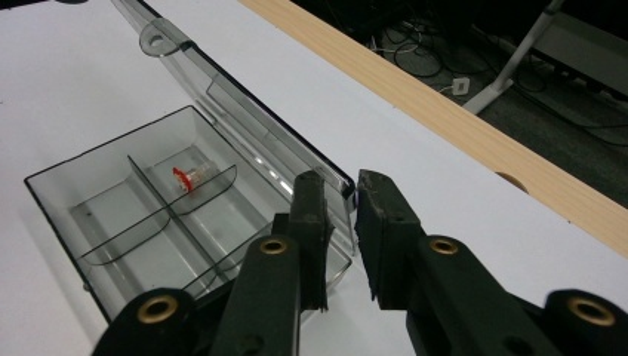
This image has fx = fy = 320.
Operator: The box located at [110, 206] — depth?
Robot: 24.9 cm
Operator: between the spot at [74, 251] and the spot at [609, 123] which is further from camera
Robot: the spot at [609, 123]
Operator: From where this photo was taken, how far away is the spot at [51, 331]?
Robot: 19.7 cm
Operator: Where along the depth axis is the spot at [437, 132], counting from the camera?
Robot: 38.1 cm
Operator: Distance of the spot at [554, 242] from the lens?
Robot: 28.1 cm
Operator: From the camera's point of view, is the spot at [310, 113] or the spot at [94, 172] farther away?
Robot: the spot at [310, 113]
